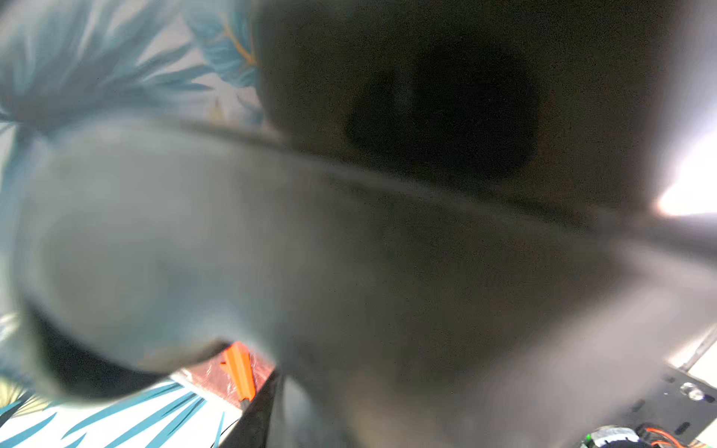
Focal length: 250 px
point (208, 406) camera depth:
42.2 cm
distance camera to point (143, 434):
36.6 cm
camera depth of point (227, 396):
36.3 cm
